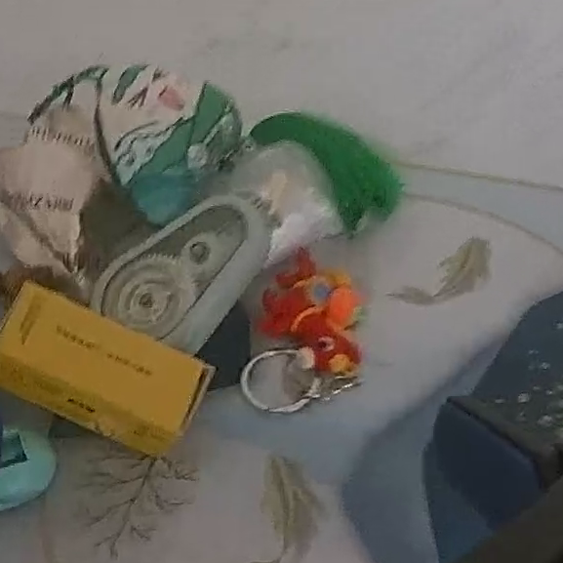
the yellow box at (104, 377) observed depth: 237 millimeters.
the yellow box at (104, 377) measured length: 71 millimeters.
